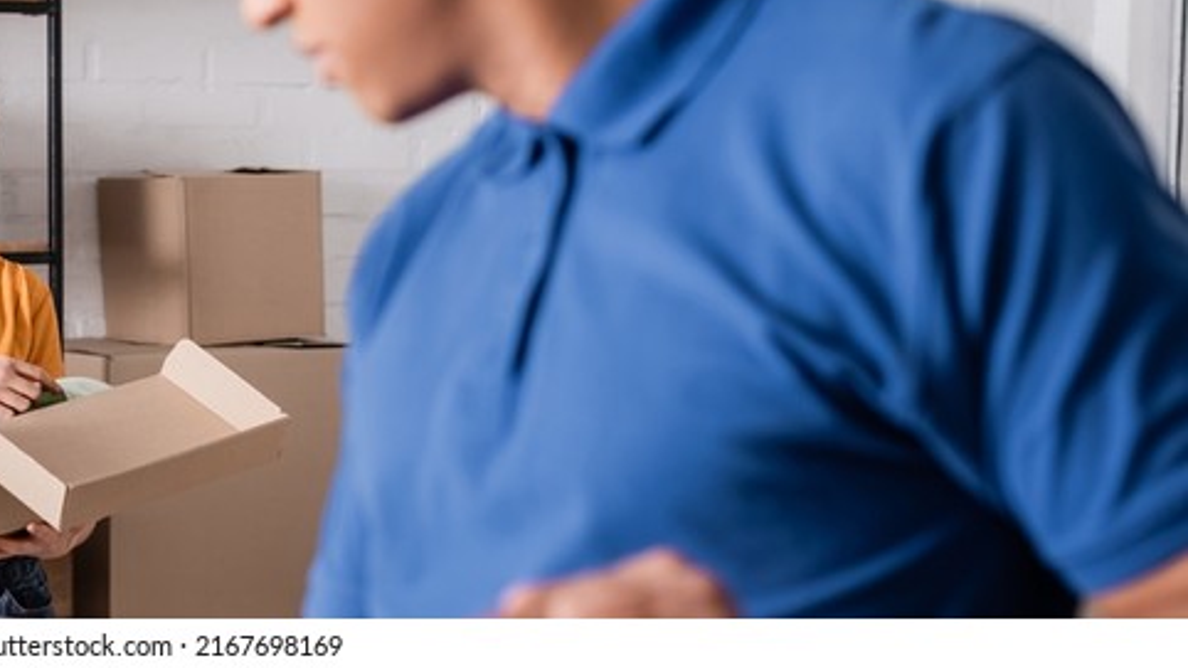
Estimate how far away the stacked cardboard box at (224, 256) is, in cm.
646.0
